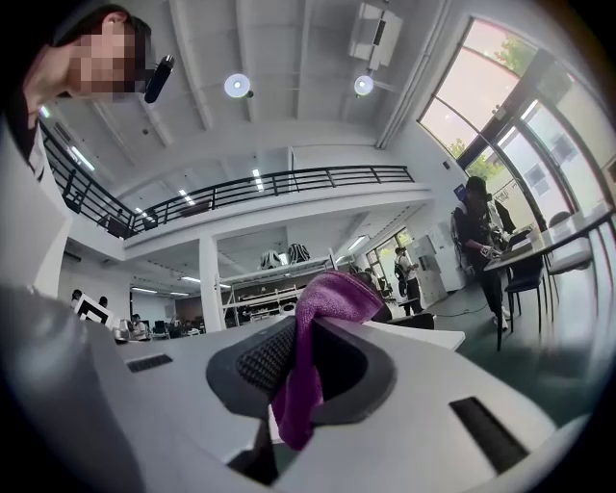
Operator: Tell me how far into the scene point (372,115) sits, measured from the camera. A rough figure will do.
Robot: 3.8 meters
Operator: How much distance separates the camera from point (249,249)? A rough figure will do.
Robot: 3.9 meters
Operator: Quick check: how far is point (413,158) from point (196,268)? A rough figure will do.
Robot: 7.4 meters
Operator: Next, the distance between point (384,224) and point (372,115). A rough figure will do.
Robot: 3.9 meters
